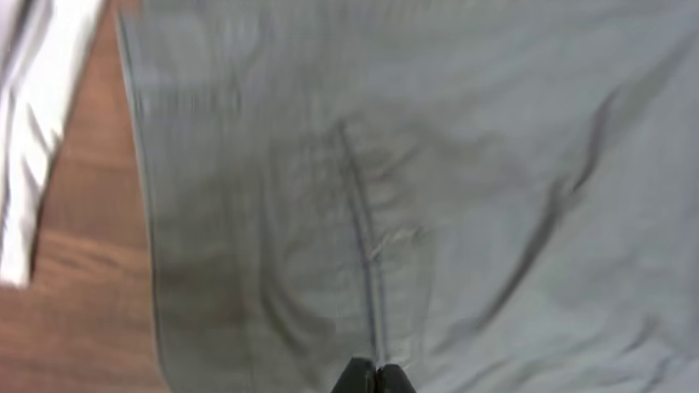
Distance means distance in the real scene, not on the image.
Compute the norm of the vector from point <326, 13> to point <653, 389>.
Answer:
29.9 cm
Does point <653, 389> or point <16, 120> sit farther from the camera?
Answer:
Point <653, 389>
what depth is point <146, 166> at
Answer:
25.2 cm
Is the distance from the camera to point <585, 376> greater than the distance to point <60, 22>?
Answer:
Yes
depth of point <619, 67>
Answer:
26.1 cm
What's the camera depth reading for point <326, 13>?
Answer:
25.1 cm
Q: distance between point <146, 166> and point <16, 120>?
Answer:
5.9 cm
